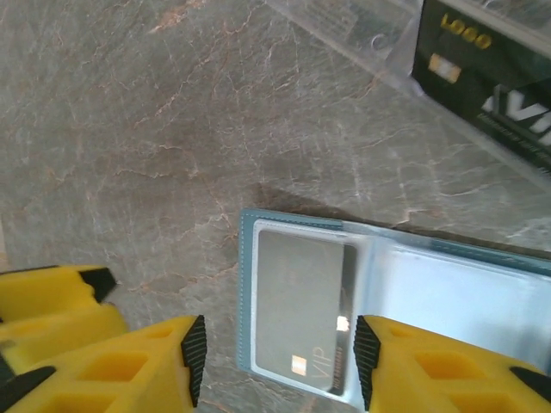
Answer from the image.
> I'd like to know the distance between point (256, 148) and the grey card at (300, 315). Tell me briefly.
Looks like 9.7 cm.
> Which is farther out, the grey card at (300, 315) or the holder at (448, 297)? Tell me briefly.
The grey card sits farther back.
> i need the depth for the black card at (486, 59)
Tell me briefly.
9.4 cm or so.
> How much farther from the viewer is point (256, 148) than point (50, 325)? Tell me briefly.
Point (256, 148) is farther by 8.6 cm.
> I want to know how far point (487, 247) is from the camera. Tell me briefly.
Estimated at 13.8 cm.
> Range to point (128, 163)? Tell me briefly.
About 27.2 cm.
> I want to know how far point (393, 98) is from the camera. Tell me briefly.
Close to 15.0 cm.
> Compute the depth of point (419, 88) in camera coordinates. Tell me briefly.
Estimated at 13.8 cm.
